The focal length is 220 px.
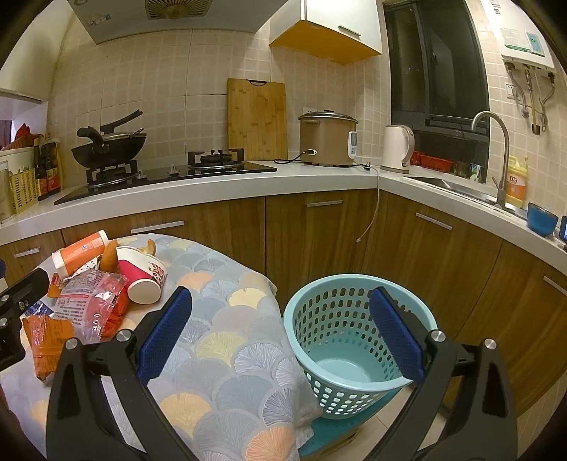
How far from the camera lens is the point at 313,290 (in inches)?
15.97

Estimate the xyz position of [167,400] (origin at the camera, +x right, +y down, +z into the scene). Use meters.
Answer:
(-0.112, 0.166, 0.141)

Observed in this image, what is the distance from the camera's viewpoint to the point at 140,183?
1.609 ft

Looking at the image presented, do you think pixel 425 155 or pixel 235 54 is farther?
pixel 425 155

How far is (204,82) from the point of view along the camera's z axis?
33.28 inches

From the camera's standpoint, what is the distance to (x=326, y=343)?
1.556 ft

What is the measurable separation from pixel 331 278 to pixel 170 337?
0.384m

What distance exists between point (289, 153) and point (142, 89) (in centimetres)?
87.2

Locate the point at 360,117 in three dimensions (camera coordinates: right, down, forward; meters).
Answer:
(0.467, -0.678, 1.130)

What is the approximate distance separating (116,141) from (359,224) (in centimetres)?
91.0

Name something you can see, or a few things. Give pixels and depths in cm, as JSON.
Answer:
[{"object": "empty light-blue basket", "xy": [354, 340], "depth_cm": 46.6}]

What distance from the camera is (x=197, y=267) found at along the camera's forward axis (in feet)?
1.161

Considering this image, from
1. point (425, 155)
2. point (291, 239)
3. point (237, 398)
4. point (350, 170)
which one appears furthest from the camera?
point (425, 155)

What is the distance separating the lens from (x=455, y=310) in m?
0.509

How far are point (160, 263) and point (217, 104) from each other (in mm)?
921

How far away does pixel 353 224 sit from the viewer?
795mm

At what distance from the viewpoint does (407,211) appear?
665 mm

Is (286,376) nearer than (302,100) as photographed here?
Yes
